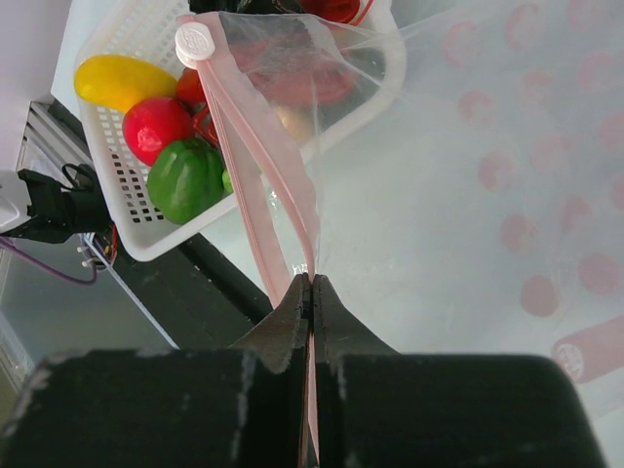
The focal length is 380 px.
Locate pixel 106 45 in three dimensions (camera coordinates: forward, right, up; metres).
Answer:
(0.429, -0.238, 0.213)

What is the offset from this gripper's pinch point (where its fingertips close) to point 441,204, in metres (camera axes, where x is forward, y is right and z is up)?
(0.202, 0.118, 0.043)

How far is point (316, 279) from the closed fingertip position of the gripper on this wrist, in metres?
0.017

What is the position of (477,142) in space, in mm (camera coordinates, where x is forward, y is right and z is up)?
(335, 144, 79)

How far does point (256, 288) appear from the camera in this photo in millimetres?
471

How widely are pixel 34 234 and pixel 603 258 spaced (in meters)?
0.623

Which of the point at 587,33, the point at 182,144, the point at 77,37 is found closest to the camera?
the point at 587,33

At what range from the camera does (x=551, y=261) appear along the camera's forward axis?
31.0 centimetres

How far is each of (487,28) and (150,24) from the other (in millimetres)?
352

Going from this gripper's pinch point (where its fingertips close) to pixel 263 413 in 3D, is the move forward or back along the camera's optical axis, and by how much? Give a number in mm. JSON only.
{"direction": "back", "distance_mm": 107}

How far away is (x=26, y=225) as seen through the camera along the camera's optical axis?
1.538 ft

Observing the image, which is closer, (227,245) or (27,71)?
(227,245)

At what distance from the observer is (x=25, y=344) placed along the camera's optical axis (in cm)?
77.9

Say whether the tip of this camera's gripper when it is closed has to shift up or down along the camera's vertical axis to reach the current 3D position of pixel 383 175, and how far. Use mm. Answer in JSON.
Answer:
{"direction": "up", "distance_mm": 73}

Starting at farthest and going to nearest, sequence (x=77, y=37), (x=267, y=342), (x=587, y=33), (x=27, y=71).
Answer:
(x=27, y=71), (x=77, y=37), (x=587, y=33), (x=267, y=342)

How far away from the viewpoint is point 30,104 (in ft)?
2.367

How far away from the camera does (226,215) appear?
0.483 m

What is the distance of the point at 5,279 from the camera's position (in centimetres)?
82.0

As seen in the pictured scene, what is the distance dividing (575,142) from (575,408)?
0.337m

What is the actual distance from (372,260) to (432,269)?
2.37 inches

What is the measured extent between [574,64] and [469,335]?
0.241 metres

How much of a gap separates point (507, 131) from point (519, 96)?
0.030 m

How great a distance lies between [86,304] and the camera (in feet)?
2.167

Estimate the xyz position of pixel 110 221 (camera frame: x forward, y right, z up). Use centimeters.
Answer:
(58.7, -31.8, 1.6)

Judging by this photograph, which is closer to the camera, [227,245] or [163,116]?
[163,116]

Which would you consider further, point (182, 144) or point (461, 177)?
point (182, 144)

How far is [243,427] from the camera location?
0.108 feet
